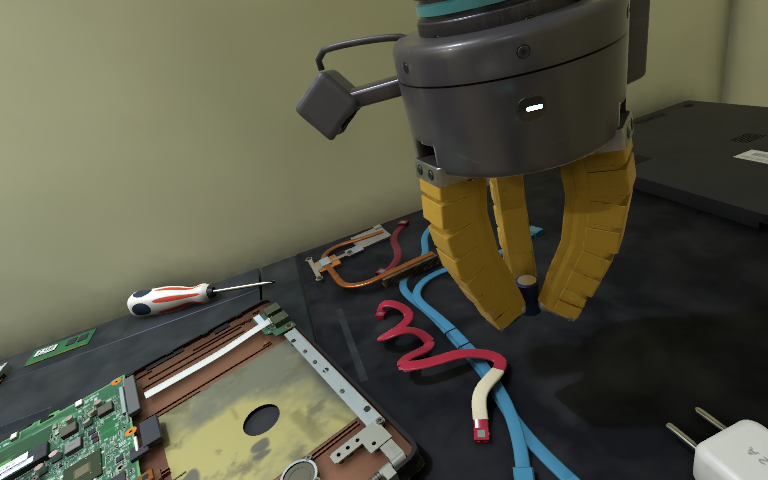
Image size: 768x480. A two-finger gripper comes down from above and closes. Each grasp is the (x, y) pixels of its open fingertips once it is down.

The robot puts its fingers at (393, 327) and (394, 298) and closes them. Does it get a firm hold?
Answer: Yes

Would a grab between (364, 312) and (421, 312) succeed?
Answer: No

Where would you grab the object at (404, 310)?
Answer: [[391, 332], [393, 294]]

